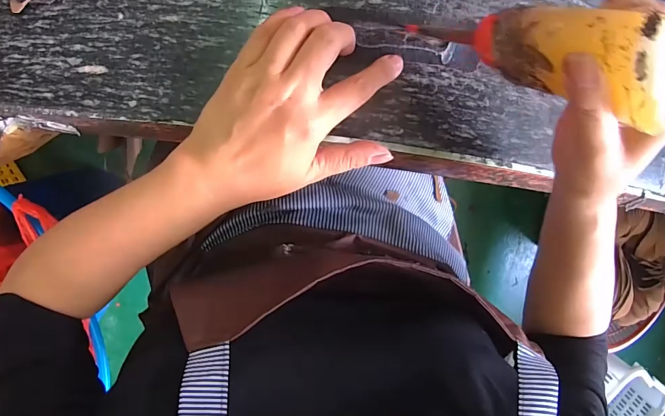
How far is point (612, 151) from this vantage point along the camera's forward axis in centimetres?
16.9

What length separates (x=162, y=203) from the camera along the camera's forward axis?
253 mm

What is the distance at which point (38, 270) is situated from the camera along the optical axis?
246 mm

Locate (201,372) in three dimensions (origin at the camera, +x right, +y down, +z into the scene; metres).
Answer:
(-0.069, 0.089, 0.206)

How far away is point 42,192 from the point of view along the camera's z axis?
1020mm

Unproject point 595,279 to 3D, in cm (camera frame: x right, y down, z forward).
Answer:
(20.1, 5.5, 26.9)

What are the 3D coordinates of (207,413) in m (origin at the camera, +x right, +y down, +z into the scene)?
(-0.060, 0.103, 0.185)

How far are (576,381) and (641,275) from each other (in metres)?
0.862

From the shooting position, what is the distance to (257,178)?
257 mm

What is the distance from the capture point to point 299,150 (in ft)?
0.828

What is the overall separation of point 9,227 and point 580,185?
695 millimetres

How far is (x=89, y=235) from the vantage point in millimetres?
246

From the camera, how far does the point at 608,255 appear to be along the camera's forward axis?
0.264 meters

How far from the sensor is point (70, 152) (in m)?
0.959

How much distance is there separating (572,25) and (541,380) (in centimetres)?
18.1
